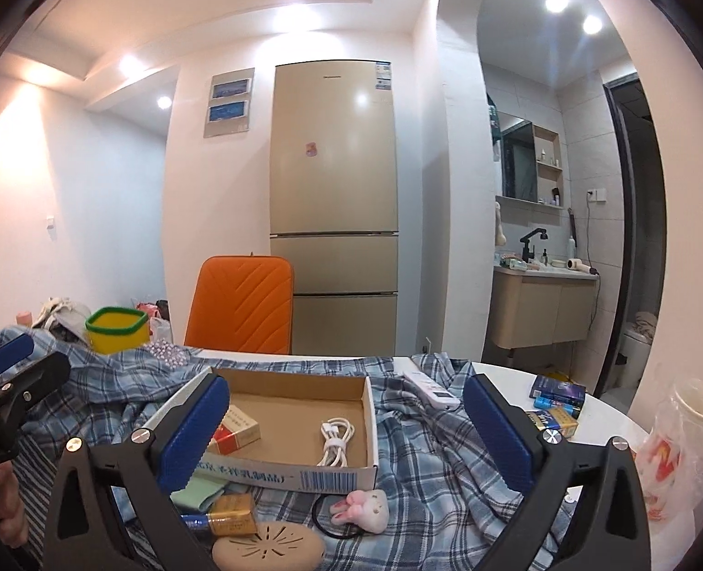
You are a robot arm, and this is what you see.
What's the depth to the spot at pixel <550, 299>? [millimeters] About 1236 millimeters
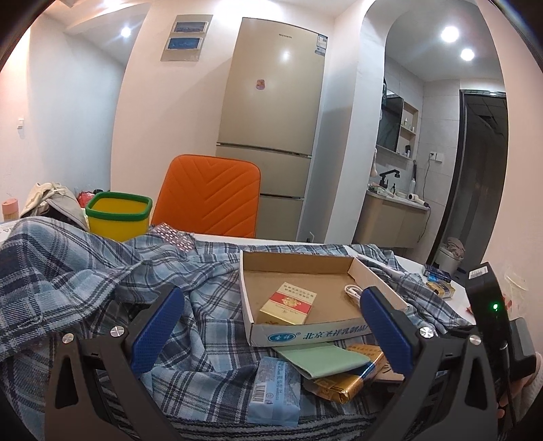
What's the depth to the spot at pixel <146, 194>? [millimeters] About 1451 millimeters
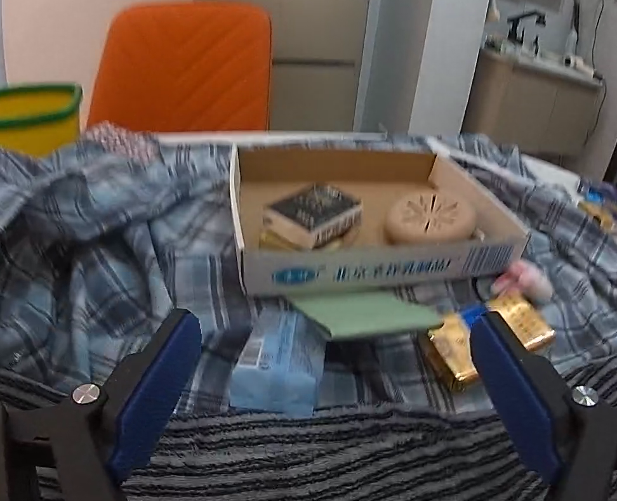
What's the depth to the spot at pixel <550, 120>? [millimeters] About 1445 millimeters
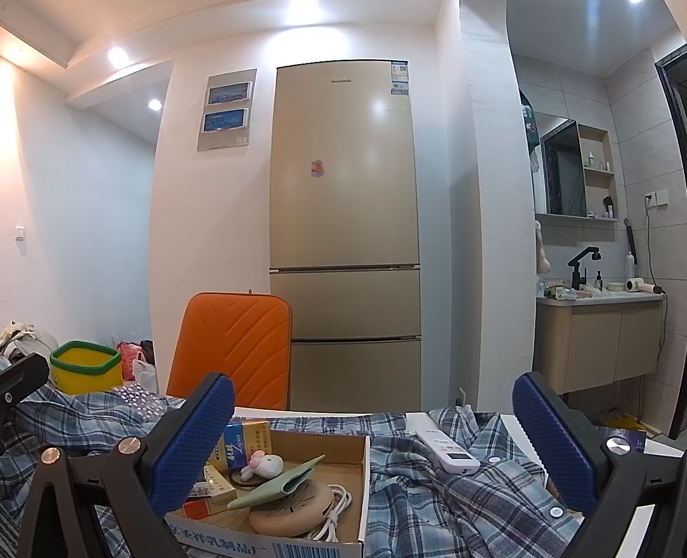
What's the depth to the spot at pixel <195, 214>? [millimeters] About 1697 millimeters
